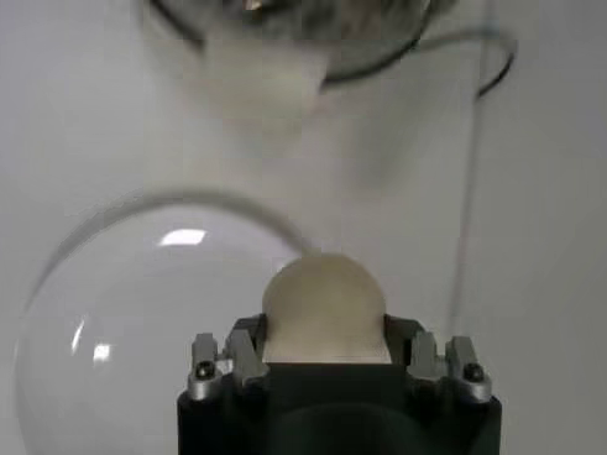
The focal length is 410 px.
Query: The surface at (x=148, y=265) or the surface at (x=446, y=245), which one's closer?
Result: The surface at (x=148, y=265).
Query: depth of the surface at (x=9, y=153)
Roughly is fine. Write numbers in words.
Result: Forty-one centimetres.
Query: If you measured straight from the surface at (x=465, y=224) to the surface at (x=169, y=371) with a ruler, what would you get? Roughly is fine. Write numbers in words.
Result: Forty-one centimetres.
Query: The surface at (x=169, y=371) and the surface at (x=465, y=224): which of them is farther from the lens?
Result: The surface at (x=465, y=224).
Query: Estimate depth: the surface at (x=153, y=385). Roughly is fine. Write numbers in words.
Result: Forty-two centimetres.
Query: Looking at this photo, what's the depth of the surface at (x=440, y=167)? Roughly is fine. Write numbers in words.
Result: Fifty-four centimetres.
